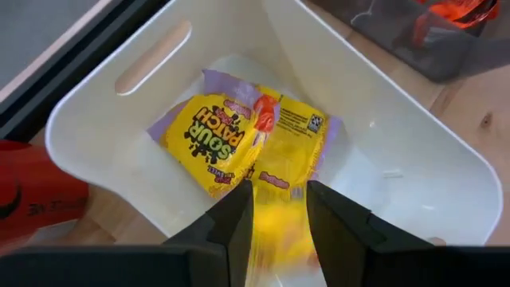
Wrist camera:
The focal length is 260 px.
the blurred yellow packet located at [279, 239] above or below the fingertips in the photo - below
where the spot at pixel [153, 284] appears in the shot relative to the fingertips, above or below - below
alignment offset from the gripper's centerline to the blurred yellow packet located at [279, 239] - 0.4 cm right, 6.1 cm down
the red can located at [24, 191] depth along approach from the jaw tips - 1.0 cm
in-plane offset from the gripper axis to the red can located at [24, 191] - 12.1 cm left, 0.6 cm down
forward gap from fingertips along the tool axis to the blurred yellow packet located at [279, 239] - 4.3 cm
